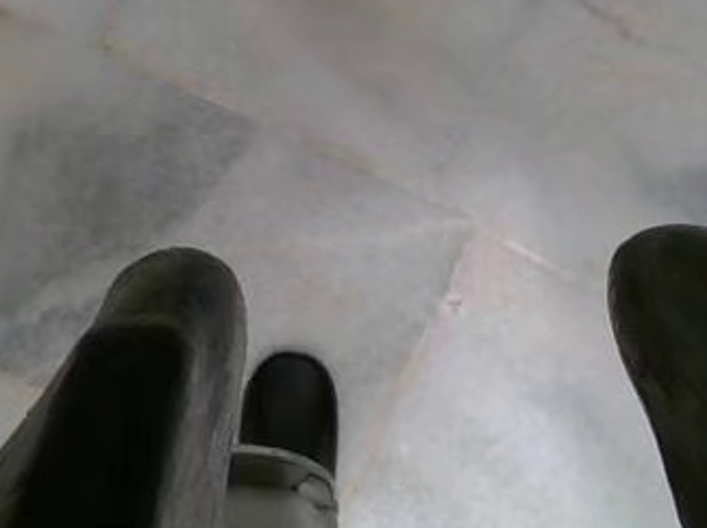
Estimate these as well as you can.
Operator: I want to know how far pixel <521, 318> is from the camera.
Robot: The camera is 26.3 in from pixel <521, 318>.
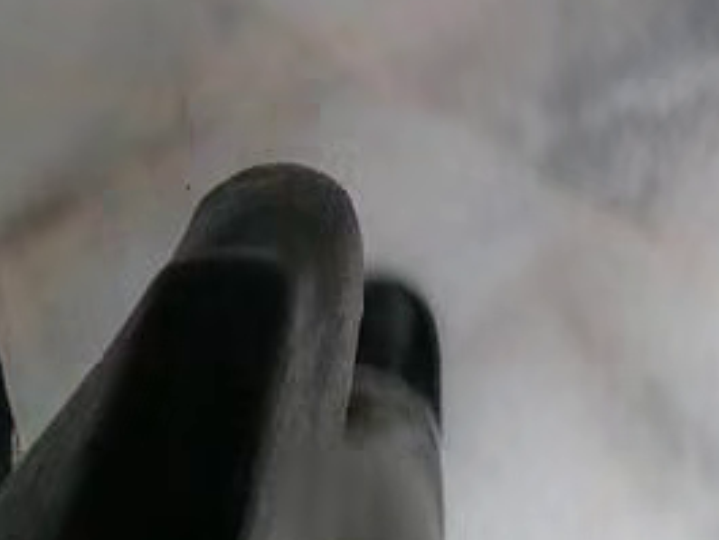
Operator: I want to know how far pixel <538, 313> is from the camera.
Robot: The camera is 25.4 in from pixel <538, 313>.
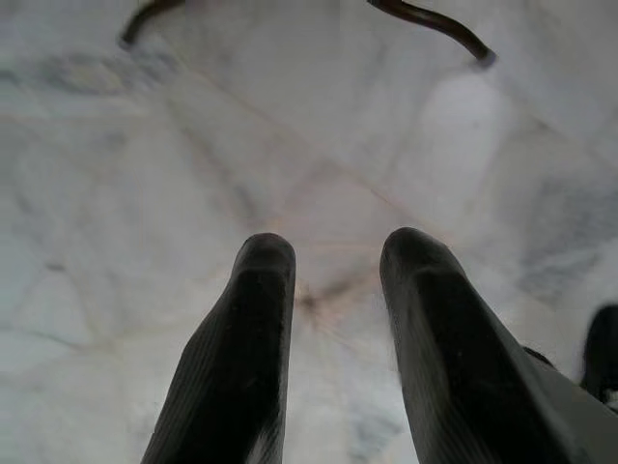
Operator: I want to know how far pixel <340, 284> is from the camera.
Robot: The camera is 26.0 in from pixel <340, 284>.
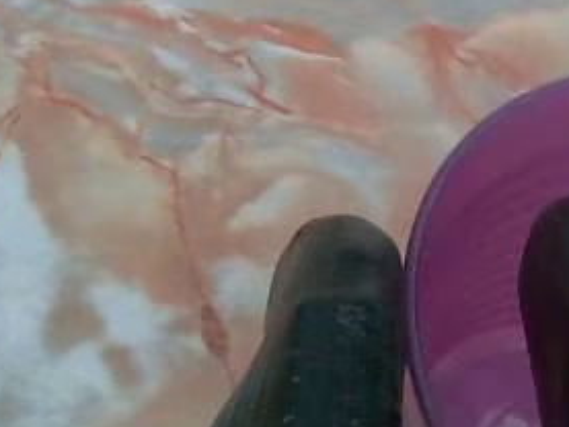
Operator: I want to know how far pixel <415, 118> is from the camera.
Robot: The camera is 8.7 in from pixel <415, 118>.
